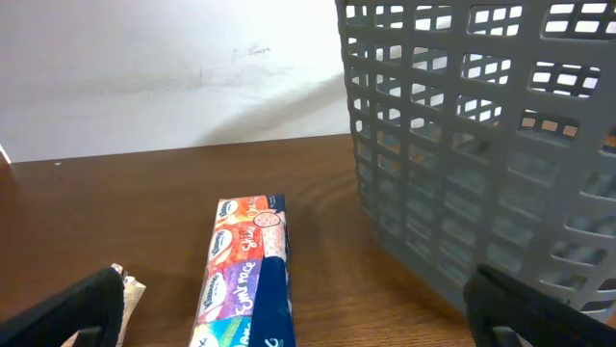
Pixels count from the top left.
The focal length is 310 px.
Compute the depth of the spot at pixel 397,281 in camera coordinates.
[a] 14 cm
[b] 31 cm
b

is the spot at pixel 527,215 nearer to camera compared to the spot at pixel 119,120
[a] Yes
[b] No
a

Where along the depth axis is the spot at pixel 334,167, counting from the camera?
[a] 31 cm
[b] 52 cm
b

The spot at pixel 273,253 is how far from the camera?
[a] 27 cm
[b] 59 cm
a

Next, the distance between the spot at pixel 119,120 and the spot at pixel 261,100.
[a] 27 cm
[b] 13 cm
a

